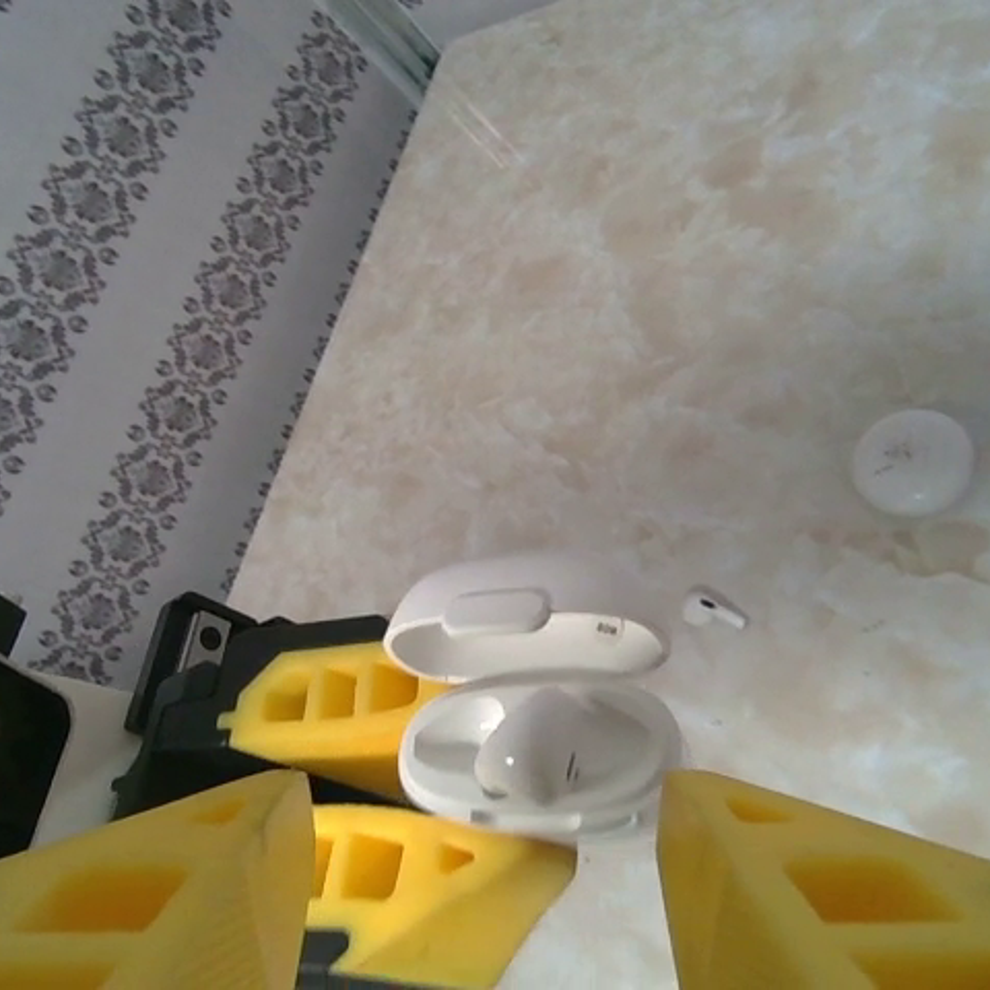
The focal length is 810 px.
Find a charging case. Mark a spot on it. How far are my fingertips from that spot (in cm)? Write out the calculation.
Where the fingertips would meet: pixel (486, 810), depth ≈ 9.3 cm
Charging case: pixel (510, 628), depth ≈ 12.0 cm
Ahead = object depth - fingertip depth = 12.0 - 9.3 = 2.7 cm
Right of the fingertips ≈ 0.4 cm
Down from the fingertips ≈ -1.7 cm
Total distance = √(ahead² + right² + down²) = √(2.7² + 0.4² + (-1.7)²) = 3.2 cm
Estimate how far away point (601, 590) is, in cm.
11.9
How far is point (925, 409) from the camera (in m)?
0.378
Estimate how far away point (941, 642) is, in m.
0.342
